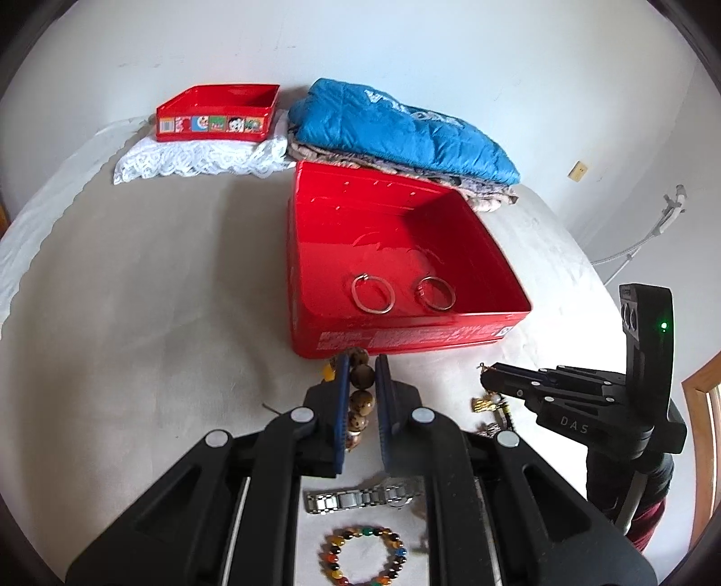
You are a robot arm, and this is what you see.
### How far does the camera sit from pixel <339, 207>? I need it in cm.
The distance between the lens and pixel <339, 207> is 38 centimeters.

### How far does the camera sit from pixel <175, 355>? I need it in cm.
The distance between the lens and pixel <175, 355> is 20 centimeters.

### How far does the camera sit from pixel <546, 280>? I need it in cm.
The distance between the lens and pixel <546, 280> is 45 centimeters.

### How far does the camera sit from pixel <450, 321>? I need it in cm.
The distance between the lens and pixel <450, 321> is 23 centimeters.

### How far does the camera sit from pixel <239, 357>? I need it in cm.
The distance between the lens and pixel <239, 357> is 22 centimeters.

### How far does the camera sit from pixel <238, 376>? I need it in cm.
The distance between the lens and pixel <238, 376> is 21 centimeters.

